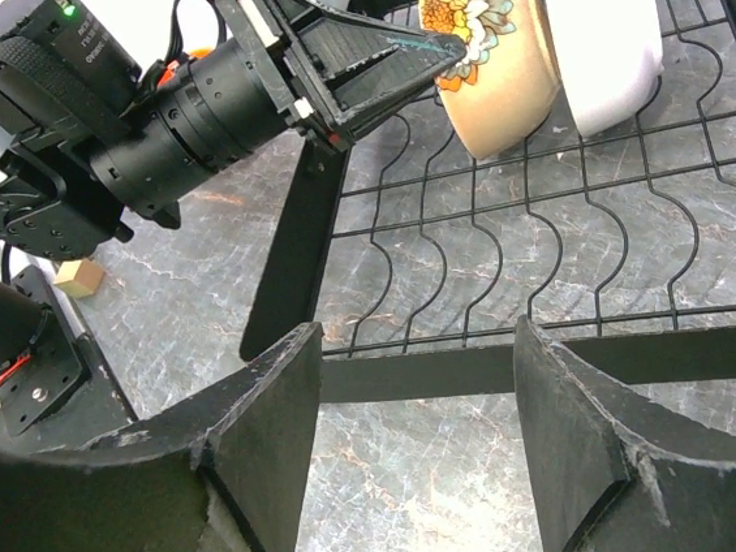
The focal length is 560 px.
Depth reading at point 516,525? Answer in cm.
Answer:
26.2 cm
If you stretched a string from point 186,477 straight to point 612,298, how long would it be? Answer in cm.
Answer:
28.3 cm
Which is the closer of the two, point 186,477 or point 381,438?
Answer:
point 186,477
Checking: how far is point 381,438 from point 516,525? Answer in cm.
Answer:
9.0 cm
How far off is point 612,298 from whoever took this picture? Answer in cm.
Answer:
30.1 cm
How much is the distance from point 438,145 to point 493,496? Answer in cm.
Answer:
26.6 cm
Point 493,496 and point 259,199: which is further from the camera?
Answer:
point 259,199
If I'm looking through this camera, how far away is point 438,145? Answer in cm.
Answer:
43.6 cm
